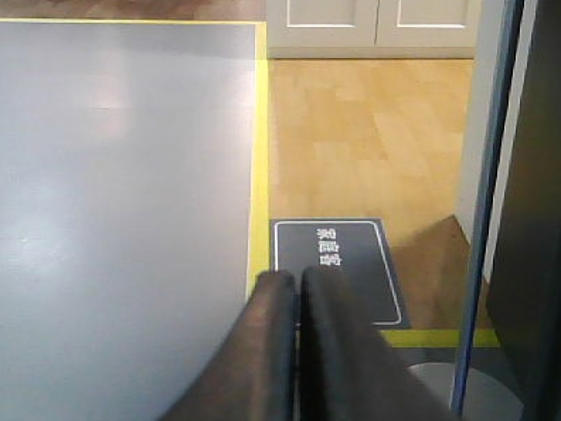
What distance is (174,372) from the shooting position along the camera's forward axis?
144.9 centimetres

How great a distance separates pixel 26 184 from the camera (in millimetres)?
2116

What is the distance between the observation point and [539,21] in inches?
48.08

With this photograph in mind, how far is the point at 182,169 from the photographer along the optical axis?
2.192m

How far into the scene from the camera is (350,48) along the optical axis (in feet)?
10.195

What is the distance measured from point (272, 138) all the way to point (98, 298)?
0.957 m

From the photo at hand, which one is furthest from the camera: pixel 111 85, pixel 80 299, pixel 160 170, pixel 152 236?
pixel 111 85

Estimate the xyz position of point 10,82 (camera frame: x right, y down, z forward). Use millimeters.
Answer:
(-1092, -519, 2849)

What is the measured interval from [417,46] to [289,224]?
1.541 m

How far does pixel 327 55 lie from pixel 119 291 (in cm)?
180.3

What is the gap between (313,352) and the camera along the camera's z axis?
0.323 feet

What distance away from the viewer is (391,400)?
0.263 feet

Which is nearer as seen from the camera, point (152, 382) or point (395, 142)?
point (152, 382)

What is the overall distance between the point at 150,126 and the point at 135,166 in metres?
0.306

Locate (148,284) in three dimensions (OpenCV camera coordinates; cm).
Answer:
(-31.5, 17.4, 170.0)

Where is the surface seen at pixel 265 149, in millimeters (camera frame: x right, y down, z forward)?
(-49, -202, 2308)

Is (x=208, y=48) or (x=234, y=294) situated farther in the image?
(x=208, y=48)

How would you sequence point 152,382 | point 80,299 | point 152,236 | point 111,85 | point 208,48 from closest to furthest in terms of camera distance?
point 152,382 < point 80,299 < point 152,236 < point 111,85 < point 208,48

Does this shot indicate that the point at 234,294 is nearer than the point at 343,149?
Yes

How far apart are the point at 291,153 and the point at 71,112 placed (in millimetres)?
868

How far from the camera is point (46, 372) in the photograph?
1.453 metres

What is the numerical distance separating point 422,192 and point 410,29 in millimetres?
1248

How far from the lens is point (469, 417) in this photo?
1.295 meters
